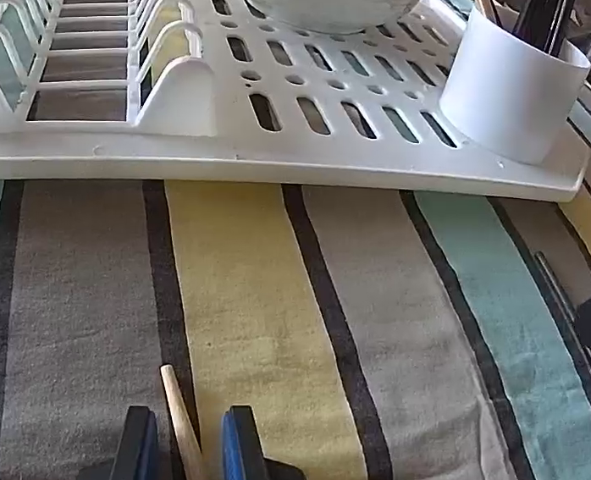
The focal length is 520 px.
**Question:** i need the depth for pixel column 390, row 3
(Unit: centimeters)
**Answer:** Approximately 28 centimeters

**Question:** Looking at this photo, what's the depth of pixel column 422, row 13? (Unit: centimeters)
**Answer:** Approximately 39 centimeters

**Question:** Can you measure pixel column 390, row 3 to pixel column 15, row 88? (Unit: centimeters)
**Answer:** Approximately 21 centimeters

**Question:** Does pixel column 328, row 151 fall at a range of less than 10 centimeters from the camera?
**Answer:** No

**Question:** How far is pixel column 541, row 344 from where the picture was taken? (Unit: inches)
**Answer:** Approximately 7 inches

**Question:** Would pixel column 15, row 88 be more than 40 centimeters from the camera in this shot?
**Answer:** No

